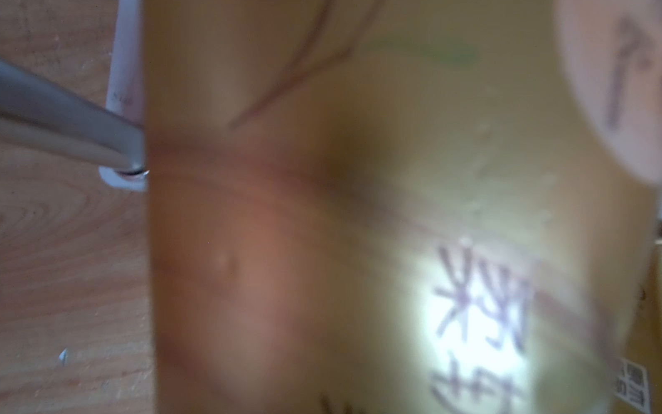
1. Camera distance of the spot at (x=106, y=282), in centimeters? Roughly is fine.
Its depth is about 22 cm.
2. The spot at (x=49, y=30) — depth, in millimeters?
About 240 mm from the camera.
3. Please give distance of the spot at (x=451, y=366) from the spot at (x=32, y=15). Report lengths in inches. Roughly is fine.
Straight line: 15 in.
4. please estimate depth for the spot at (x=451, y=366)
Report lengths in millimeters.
That's 98 mm.
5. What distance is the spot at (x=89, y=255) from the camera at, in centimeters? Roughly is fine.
22 cm.
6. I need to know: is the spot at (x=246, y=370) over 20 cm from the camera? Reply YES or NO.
NO
